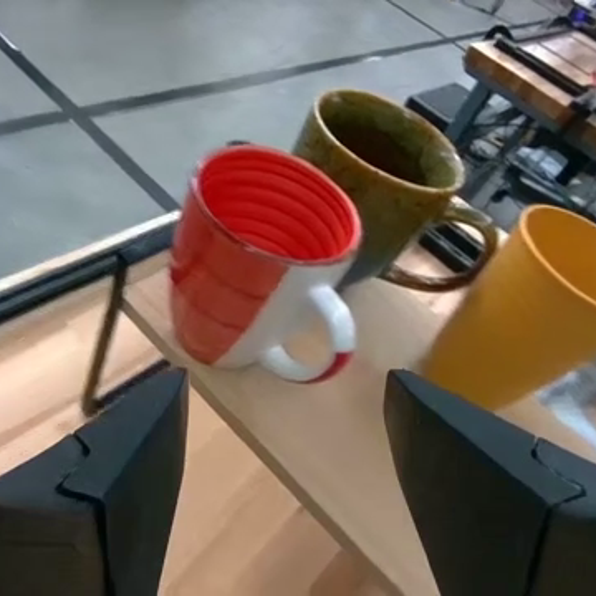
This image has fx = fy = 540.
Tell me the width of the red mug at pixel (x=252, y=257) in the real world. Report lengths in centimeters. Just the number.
8.8
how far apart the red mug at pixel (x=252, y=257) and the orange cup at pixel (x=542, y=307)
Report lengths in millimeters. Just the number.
158
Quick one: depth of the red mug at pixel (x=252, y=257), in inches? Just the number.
9.1
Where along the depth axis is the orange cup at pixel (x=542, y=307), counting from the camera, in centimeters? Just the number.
27.5
